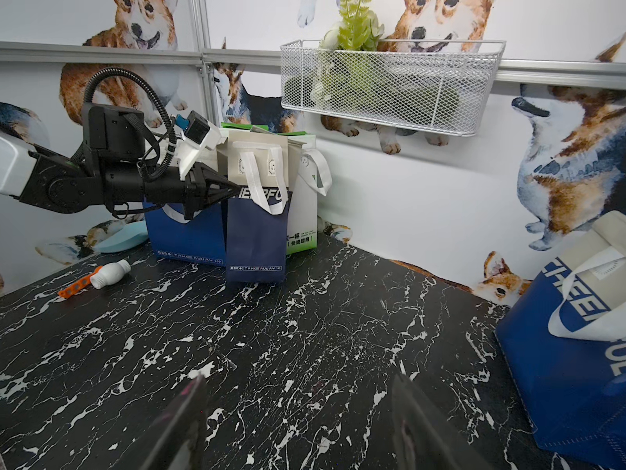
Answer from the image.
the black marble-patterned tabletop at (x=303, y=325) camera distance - 50.3cm
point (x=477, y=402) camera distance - 41.5cm
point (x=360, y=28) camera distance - 46.3cm
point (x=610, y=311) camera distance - 33.6cm
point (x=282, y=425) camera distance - 36.2cm
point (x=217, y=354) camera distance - 44.0cm
